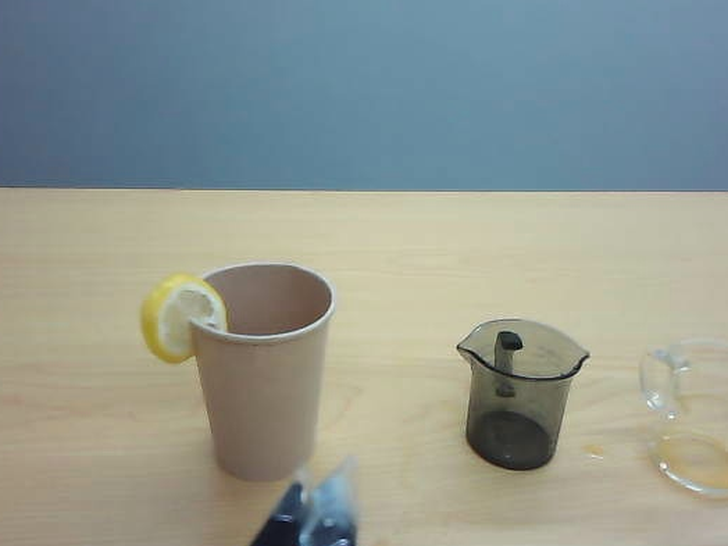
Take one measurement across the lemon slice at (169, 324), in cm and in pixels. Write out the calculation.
Actual size ≈ 4.0 cm
Opposite edges: (146, 345), (212, 287)
Size in the image = √((212 - 146)² + (345 - 287)²) = 88 px
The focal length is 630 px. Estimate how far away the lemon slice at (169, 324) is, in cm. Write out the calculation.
Distance from the camera = focal length × actual size / size in the image = 630 × 4.0 / 88 = 28.6 cm
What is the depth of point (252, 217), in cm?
64.7
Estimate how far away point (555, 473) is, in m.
0.34
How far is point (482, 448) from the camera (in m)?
0.34
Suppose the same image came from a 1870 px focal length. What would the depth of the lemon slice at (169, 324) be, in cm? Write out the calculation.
Distance from the camera = focal length × actual size / size in the image = 1870 × 4.0 / 88 = 85.0 cm
